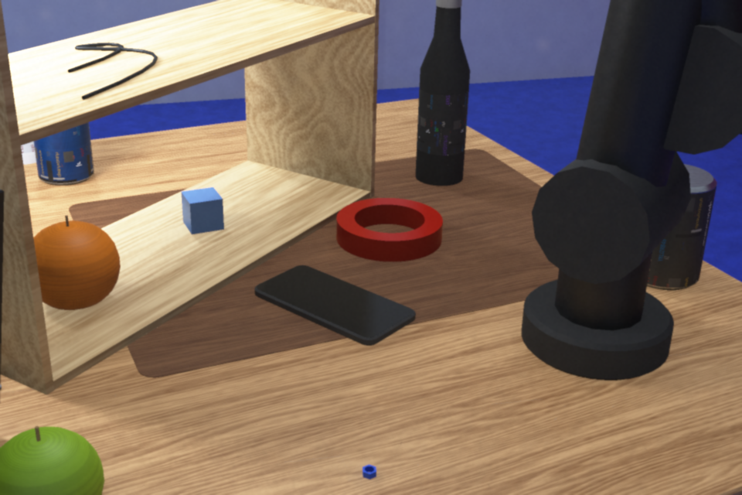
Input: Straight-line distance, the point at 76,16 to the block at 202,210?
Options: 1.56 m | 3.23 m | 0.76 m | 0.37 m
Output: 3.23 m
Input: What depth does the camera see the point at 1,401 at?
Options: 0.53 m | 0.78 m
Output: 0.78 m
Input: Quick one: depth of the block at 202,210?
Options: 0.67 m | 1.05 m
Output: 1.05 m
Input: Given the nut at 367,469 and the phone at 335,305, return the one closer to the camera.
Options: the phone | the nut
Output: the nut
